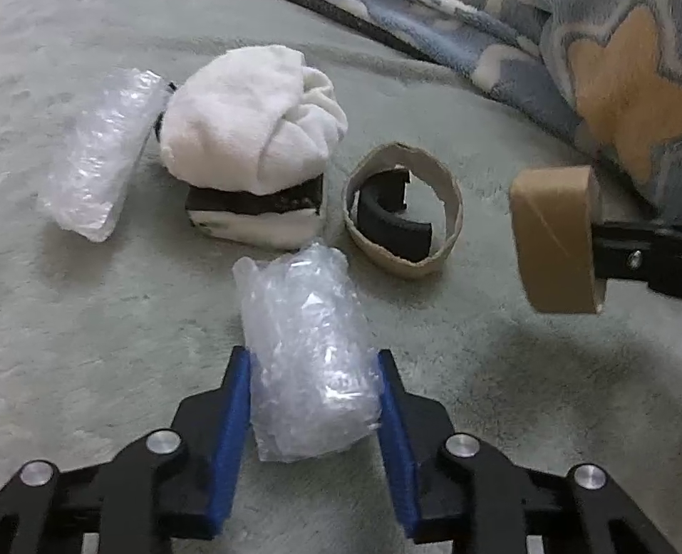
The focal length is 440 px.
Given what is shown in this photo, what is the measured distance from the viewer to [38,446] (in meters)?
0.099

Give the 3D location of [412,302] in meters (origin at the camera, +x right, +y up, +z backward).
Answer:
(0.027, -0.010, -0.164)

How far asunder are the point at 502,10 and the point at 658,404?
12.41 inches

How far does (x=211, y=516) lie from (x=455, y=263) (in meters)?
0.144

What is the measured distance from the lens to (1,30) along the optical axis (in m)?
0.283

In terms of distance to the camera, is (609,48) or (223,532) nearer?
(223,532)

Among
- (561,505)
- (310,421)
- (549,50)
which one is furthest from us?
(549,50)

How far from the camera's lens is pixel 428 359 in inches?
5.84

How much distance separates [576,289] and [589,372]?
67mm

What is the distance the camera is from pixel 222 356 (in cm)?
13.4

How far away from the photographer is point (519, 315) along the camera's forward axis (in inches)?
6.70

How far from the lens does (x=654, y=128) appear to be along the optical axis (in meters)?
0.197

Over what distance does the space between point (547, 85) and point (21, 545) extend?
363 mm

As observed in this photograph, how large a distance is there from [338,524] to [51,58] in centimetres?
35.2

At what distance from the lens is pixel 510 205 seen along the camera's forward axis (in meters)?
0.111

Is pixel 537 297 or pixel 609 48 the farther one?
pixel 609 48

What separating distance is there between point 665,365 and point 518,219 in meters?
0.135

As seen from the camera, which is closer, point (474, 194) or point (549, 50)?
point (474, 194)

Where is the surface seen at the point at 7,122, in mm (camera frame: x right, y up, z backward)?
(-197, 90, -192)

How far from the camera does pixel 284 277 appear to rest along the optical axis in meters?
0.124

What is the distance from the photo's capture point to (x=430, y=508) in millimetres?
70

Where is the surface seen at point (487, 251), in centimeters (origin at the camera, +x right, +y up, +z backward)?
(6.7, 1.1, -19.3)

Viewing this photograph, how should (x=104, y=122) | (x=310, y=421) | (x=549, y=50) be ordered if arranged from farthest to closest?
(x=549, y=50)
(x=104, y=122)
(x=310, y=421)
